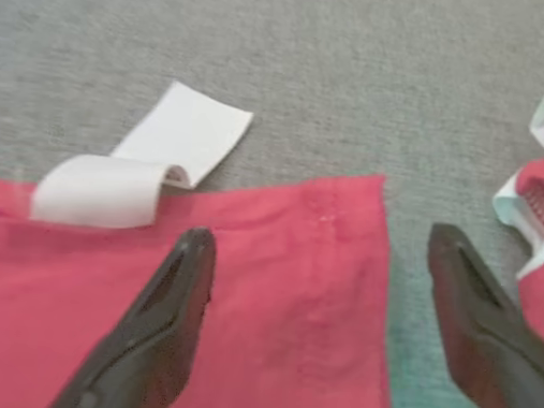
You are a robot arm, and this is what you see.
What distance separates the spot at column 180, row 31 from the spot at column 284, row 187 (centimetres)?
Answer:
about 7.0 cm
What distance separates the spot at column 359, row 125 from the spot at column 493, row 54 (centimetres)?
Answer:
about 6.9 cm
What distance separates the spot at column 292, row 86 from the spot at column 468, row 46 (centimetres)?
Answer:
about 7.2 cm
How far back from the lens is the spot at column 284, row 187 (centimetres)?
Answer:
about 13.5 cm
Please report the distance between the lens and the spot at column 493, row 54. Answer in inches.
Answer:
about 7.3 in
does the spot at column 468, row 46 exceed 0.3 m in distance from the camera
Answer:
no
